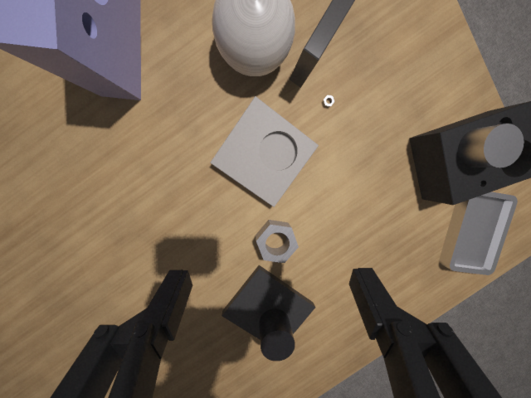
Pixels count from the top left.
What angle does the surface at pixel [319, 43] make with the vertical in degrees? 90°
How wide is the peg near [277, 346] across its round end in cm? 3.4 cm
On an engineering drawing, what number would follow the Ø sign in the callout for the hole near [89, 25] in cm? 1.3 cm
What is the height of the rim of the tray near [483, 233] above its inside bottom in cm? 0.8 cm
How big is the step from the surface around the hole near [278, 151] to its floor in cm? 0.7 cm
